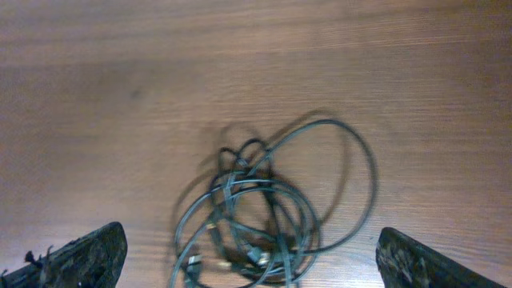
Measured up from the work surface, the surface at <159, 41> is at 0.0 in.
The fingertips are 9.2 in off the work surface.
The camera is 13.1 in above the work surface.
